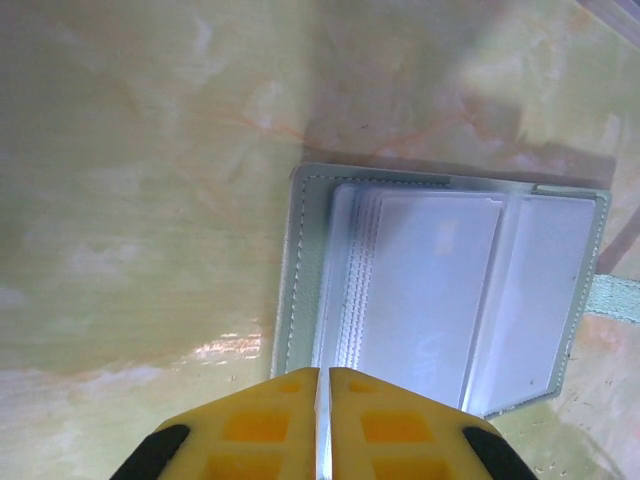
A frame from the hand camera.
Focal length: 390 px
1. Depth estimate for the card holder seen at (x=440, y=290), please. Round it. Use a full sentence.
From where the picture was taken, the card holder seen at (x=440, y=290) is about 12 cm away.
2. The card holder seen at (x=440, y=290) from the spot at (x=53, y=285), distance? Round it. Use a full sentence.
The segment joining the card holder seen at (x=440, y=290) and the spot at (x=53, y=285) has a length of 10 cm.
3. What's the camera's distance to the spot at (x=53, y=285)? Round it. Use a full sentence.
The image puts the spot at (x=53, y=285) at a depth of 8 cm.
